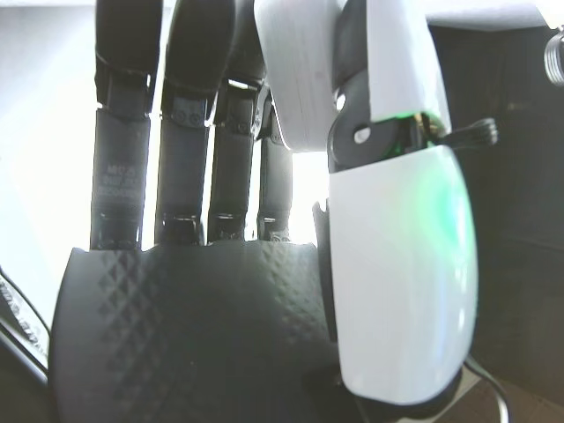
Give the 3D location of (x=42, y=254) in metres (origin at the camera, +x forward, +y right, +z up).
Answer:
(0.349, -0.312, -0.035)

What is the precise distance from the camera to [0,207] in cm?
31.9

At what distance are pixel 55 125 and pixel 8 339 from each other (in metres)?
0.290

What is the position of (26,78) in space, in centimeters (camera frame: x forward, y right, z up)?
(28.7, -28.1, 16.3)

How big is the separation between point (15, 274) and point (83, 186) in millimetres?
148

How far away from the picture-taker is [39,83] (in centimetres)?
29.3

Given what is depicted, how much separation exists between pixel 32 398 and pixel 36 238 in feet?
0.776

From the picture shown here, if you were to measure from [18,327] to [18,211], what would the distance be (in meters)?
0.163

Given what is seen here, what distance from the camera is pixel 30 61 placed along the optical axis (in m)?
0.283

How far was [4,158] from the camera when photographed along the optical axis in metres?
0.304

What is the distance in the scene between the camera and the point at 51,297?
0.366 meters

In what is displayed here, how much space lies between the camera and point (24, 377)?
36.1 centimetres

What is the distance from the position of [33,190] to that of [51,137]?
70mm

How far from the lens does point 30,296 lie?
356 millimetres

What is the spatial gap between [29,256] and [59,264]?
0.117 feet

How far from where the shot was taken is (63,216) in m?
0.345

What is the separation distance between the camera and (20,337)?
0.361 metres

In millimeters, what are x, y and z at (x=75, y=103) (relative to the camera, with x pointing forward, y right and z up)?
(313, -242, 144)
